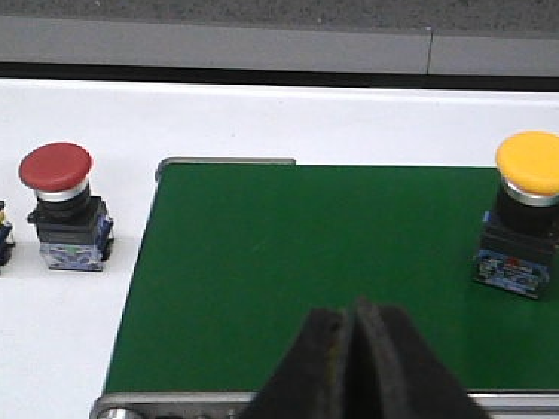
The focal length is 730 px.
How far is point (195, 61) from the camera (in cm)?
59.4
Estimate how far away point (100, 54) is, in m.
0.589
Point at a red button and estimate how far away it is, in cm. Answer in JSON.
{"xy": [58, 167], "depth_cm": 40.3}
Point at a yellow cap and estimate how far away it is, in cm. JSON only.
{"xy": [537, 161], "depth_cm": 31.1}
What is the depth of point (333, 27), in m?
0.569
